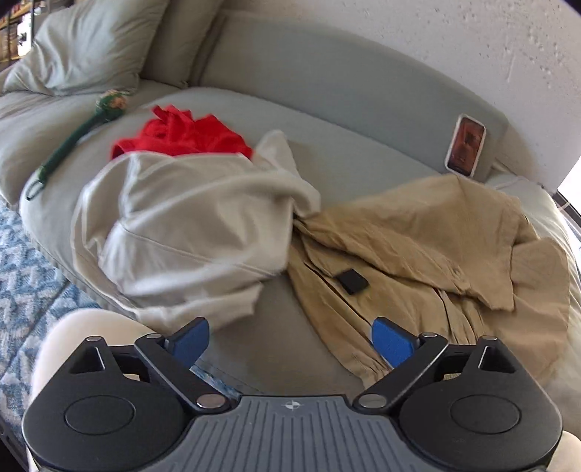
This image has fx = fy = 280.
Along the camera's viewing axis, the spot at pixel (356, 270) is 29.5 cm out.
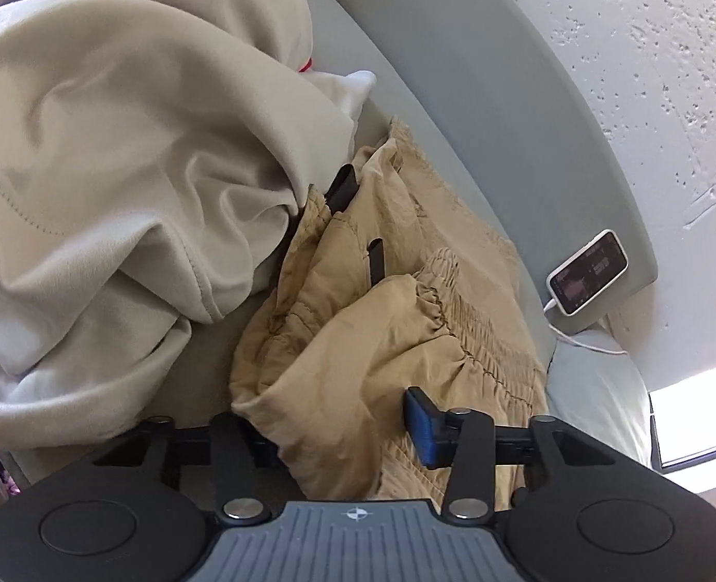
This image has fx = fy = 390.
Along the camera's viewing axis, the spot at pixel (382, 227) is 20.5 cm out.
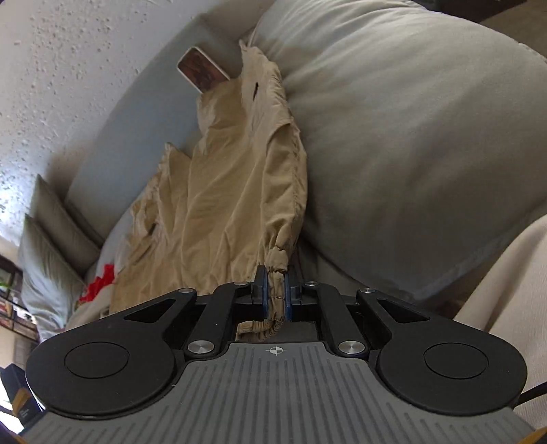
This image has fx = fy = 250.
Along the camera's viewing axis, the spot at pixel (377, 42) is 19.3 cm out.
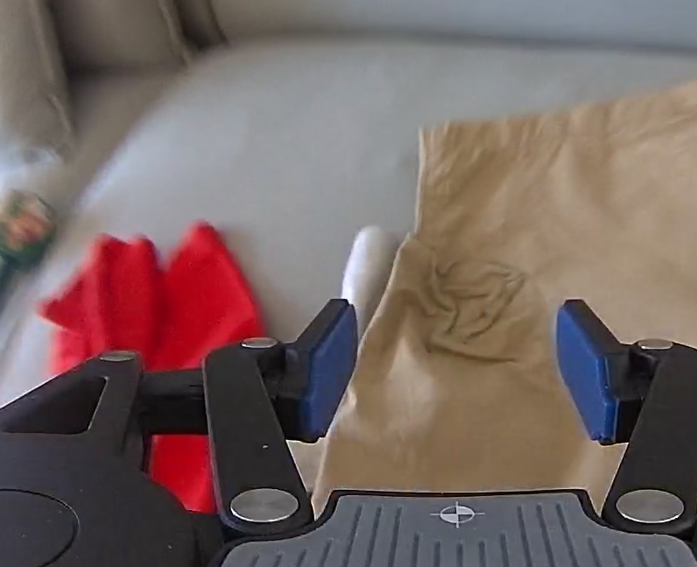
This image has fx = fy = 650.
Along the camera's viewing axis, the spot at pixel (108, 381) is 9.1 cm out.
